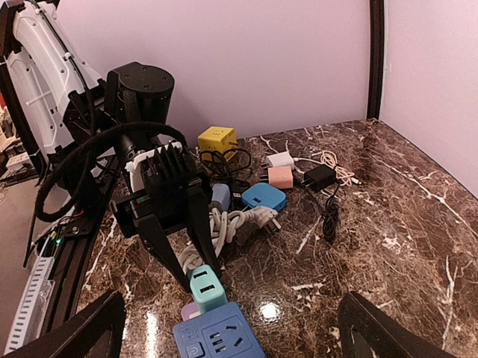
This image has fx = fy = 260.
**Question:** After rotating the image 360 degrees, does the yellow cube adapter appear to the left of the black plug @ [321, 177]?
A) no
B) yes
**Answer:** B)

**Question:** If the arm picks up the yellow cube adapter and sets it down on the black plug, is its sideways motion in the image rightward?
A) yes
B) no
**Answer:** A)

